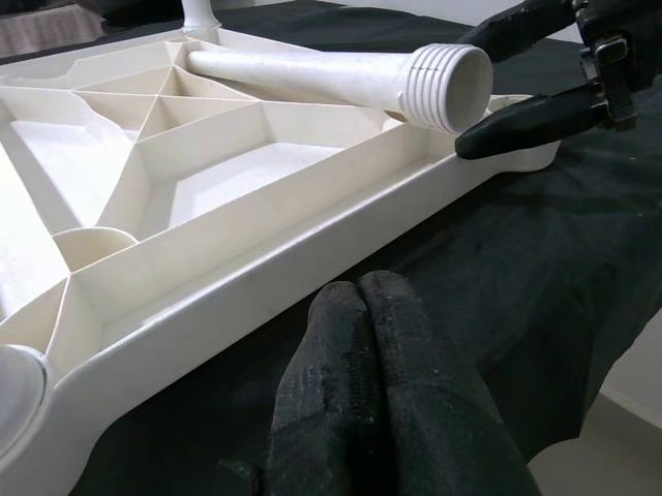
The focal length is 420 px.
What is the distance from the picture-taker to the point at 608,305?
7.64 inches

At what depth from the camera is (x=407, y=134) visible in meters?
0.229

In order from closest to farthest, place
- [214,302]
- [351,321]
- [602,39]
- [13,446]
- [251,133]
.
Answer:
1. [351,321]
2. [13,446]
3. [214,302]
4. [602,39]
5. [251,133]

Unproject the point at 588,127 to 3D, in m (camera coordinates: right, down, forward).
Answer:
(0.121, -0.058, 0.204)

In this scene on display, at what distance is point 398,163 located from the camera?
23.6 cm

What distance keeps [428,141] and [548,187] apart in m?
0.080

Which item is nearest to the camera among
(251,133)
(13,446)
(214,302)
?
(13,446)

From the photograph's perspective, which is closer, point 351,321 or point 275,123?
point 351,321

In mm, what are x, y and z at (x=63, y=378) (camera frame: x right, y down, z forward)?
(-75, 36, 113)

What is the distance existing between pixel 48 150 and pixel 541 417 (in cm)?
32.5

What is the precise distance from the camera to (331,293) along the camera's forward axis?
82 millimetres

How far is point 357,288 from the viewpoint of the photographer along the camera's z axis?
0.087m

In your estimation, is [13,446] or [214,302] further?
[214,302]

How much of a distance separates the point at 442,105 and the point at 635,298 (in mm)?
131

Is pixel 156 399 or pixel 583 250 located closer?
pixel 156 399

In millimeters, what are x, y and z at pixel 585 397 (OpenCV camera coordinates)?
(113, 70, 192)

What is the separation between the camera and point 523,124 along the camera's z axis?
20.5 cm

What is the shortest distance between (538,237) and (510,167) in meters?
0.058

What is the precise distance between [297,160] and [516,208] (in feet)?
0.431

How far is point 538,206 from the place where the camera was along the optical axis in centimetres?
24.0

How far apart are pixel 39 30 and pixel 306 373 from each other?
1281mm

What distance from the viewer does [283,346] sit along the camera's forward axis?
6.24 inches

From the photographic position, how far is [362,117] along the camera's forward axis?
245 mm
